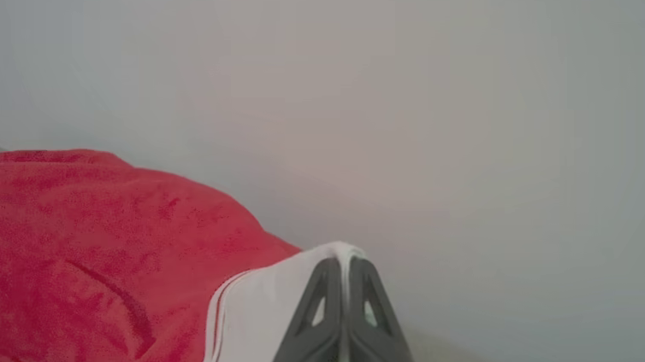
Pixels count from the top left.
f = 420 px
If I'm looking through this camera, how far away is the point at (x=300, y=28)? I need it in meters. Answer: about 0.356m
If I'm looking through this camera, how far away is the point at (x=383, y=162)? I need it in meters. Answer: about 0.392m
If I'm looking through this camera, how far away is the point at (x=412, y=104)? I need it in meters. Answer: about 0.351m
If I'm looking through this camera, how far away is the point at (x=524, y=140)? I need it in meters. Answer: about 0.329m
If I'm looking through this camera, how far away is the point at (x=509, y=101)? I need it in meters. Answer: about 0.318m
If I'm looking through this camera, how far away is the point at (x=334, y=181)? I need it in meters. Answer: about 0.427m
